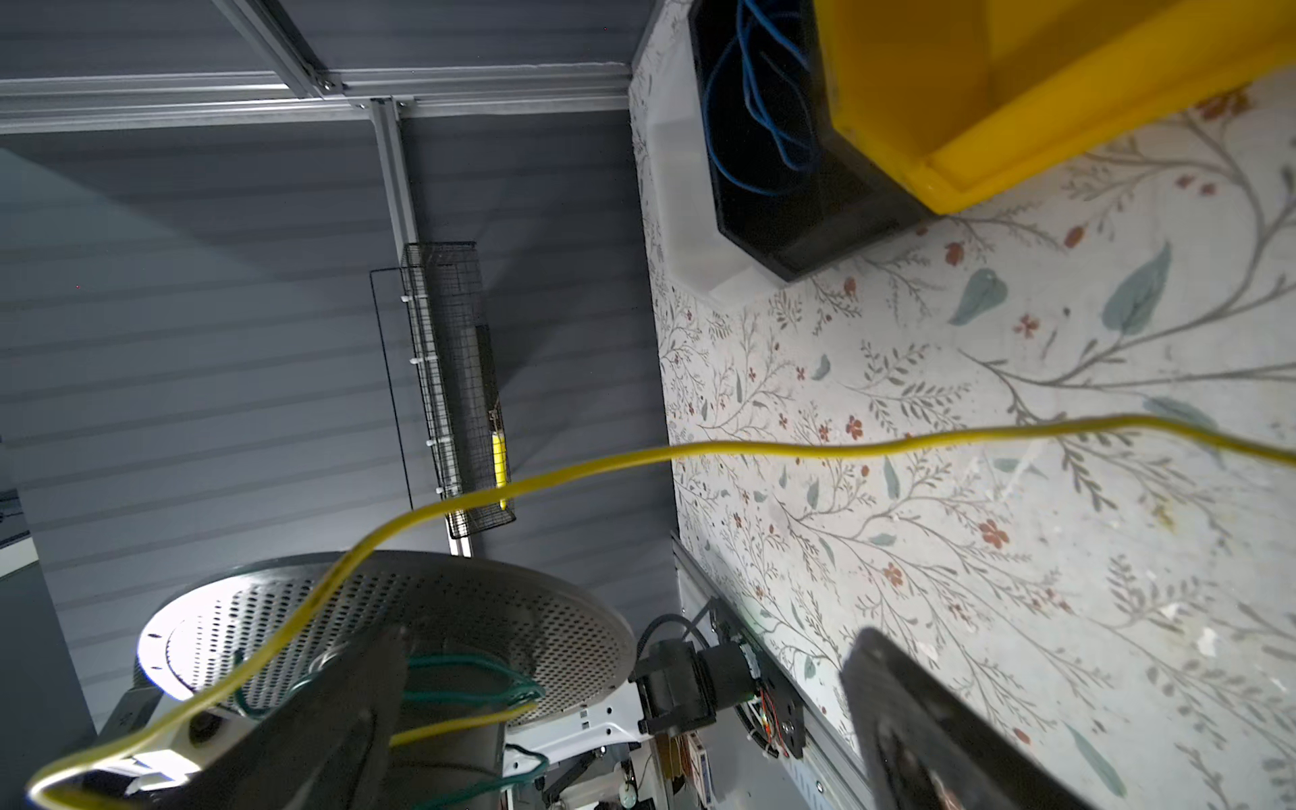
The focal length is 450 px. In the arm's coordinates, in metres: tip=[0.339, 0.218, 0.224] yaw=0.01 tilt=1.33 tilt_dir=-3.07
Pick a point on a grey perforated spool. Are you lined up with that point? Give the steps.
Grey perforated spool: pixel (497, 609)
Where the gripper would land if lowered vertically: (1294, 481)
Offset right in the picture ≈ -0.060 m
Offset up in the picture ≈ -0.055 m
Picture right, in the arm's axes = (cos(yaw), sin(yaw)) = (cos(0.01), sin(0.01)) = (1.000, 0.010)
Picture up, in the arm's axes = (-sin(yaw), cos(yaw)) = (-0.010, 1.000)
Move = offset right × picture right + offset up × picture up = -0.060 × (1.000, 0.010) + (-0.055) × (-0.010, 1.000) = (-0.059, -0.056) m
New position = tip + move = (0.339, 0.218) + (-0.059, -0.056) = (0.280, 0.162) m
Length of the move = √((-0.059)² + (-0.056)²) = 0.081 m
Lined up (within 0.02 m)? 0.081 ≥ 0.02, so no
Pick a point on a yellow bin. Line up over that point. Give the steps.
Yellow bin: pixel (974, 91)
Where the gripper would land if lowered vertically: (1294, 481)
Offset right in the picture ≈ -0.132 m
Offset up in the picture ≈ 0.099 m
Picture right, in the arm's axes = (cos(yaw), sin(yaw)) = (cos(0.01), sin(0.01)) = (1.000, 0.010)
Picture up, in the arm's axes = (-sin(yaw), cos(yaw)) = (-0.010, 1.000)
Move = offset right × picture right + offset up × picture up = -0.132 × (1.000, 0.010) + 0.099 × (-0.010, 1.000) = (-0.133, 0.098) m
New position = tip + move = (0.339, 0.218) + (-0.133, 0.098) = (0.206, 0.316) m
Length of the move = √((-0.133)² + 0.098²) = 0.165 m
Lined up before moving (within 0.02 m)? 0.165 ≥ 0.02, so no
